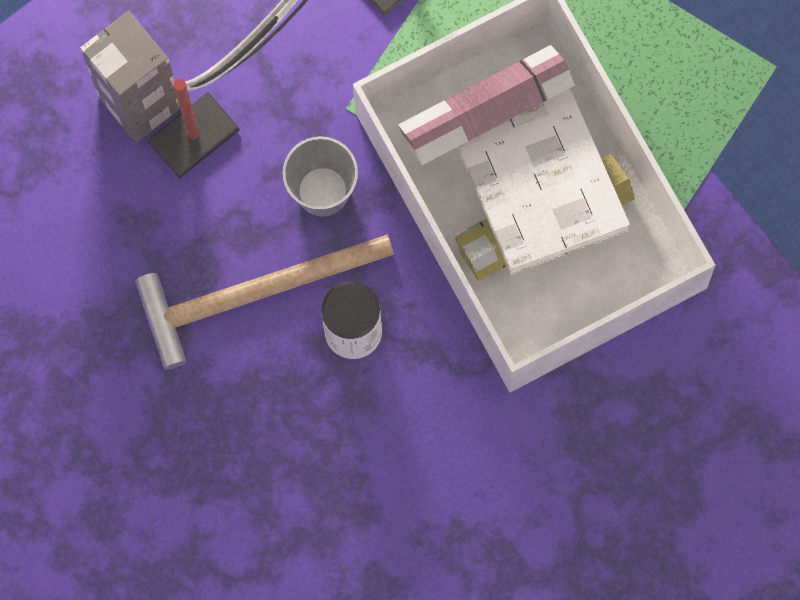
Operator: What is the distance between the point at 439,248 and the hammer at 242,293, measured point to point?
A: 0.48 m
B: 0.34 m
C: 0.17 m
D: 0.24 m
Robot: D
Operator: What is the distance between the point at 338,15 and the can at 352,320, measured point to point?
A: 0.23 m
B: 0.07 m
C: 0.13 m
D: 0.41 m
Robot: D
Operator: What is the distance between the point at 716,166 and the box at 486,104, measured point to point?
A: 0.99 m
B: 0.48 m
Robot: A
Operator: What is the distance between the point at 645,86 and the point at 223,545, measured point to point?
A: 0.35 m
B: 1.52 m
C: 0.17 m
D: 0.73 m
Robot: D
Operator: What is the distance between the point at 718,554 and the point at 591,121, measured point to point?
A: 0.30 m
B: 0.53 m
Robot: B
Operator: I want to know how far the hammer at 242,293 is from the camera.
A: 3.74 m
B: 7.59 m
Robot: A
Operator: Does the can at 352,320 or the point at 716,166 sit farther from the camera?
A: the can at 352,320
B: the point at 716,166
Robot: B
Operator: From this vantage point, how far off is the point at 718,554?
A: 3.69 m
B: 2.02 m
C: 6.77 m
Robot: A
